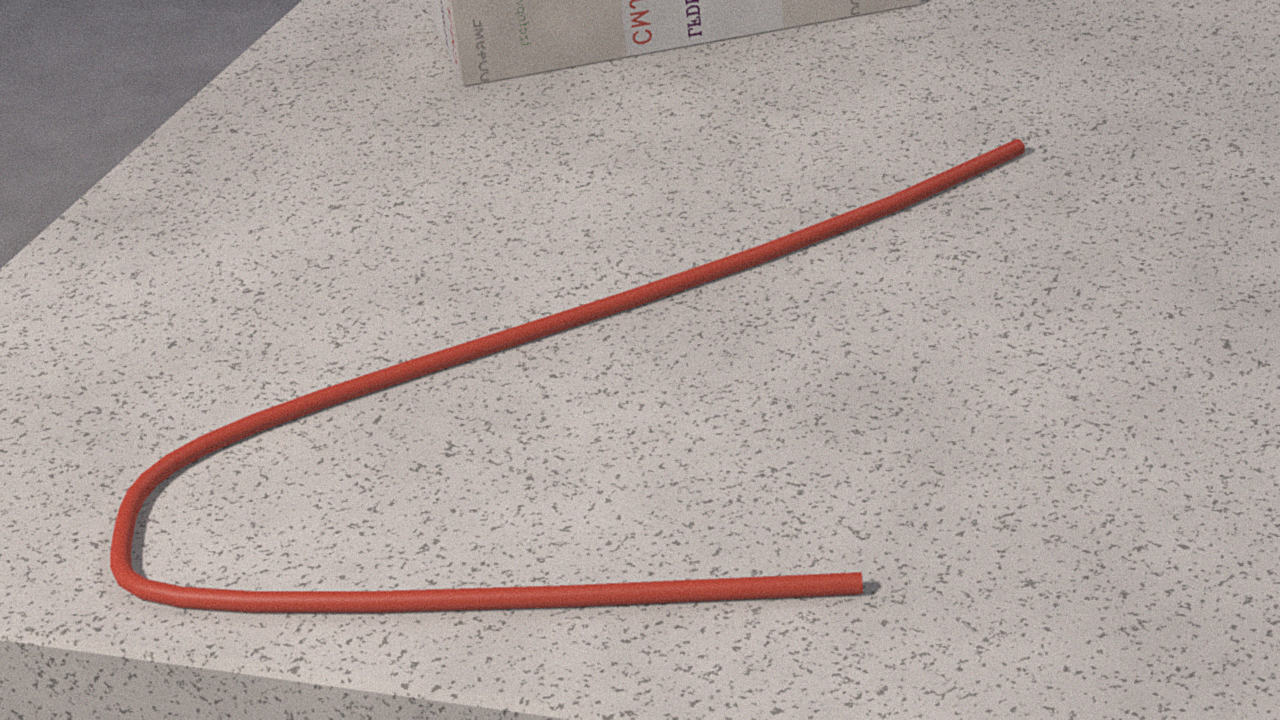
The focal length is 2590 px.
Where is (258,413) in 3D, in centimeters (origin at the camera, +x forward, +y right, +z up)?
(66.2, -9.7, -1.4)

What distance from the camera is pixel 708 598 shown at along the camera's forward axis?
57.8 centimetres

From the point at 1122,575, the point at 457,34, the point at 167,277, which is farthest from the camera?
the point at 457,34

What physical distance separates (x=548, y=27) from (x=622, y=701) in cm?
34.3

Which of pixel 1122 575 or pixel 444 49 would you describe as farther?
pixel 444 49

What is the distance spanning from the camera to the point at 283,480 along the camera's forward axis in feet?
2.106

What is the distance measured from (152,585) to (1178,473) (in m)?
0.240

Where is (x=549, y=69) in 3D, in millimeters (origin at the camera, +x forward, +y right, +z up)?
(848, -30, 95)

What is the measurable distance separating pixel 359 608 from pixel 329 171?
9.54 inches

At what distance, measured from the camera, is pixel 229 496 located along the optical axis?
63.8 cm

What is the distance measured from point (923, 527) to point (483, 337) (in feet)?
0.478

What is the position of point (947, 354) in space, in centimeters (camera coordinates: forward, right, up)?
(66.5, 7.9, 0.1)

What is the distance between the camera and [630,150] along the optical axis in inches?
31.12

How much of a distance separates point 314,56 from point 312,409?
0.243 meters

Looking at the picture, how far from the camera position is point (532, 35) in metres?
0.841

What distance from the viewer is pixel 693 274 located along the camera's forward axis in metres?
0.707

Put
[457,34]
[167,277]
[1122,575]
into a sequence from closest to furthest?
[1122,575] < [167,277] < [457,34]

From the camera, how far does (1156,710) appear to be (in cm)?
53.2

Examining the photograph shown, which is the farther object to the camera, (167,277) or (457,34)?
(457,34)

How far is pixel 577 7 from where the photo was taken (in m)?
0.840

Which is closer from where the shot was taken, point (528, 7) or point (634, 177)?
point (634, 177)

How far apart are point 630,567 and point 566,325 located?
4.53 inches

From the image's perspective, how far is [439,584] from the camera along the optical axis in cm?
59.6
